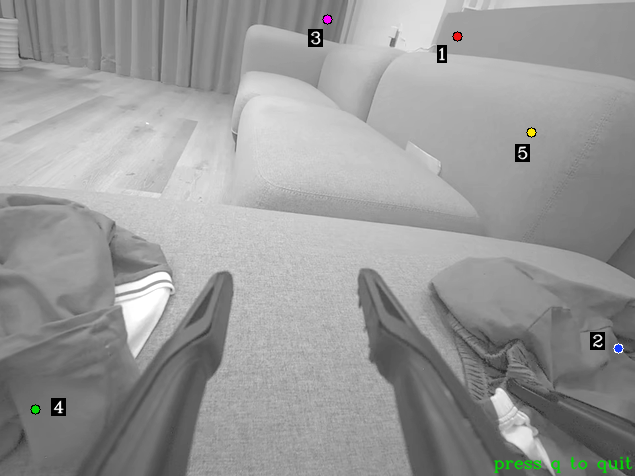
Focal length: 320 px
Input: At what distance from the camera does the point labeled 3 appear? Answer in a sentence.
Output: The point labeled 3 has a depth from the camera of 327.9 centimetres.
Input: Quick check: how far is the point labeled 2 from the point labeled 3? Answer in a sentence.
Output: From the point labeled 2 to the point labeled 3 it is 376.7 centimetres.
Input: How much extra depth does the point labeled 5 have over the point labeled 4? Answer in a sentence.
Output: The offset in depth of the point labeled 5 relative to the point labeled 4 is 63.8 centimetres.
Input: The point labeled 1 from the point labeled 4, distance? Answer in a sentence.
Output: The actual distance between the point labeled 1 and the point labeled 4 is close to 192.3 centimetres.
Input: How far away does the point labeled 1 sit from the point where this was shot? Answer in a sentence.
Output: The scene depth at the point labeled 1 is 156.4 centimetres.
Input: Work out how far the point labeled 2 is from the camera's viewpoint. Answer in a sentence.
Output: From the lens, the point labeled 2 is about 28.1 centimetres away.
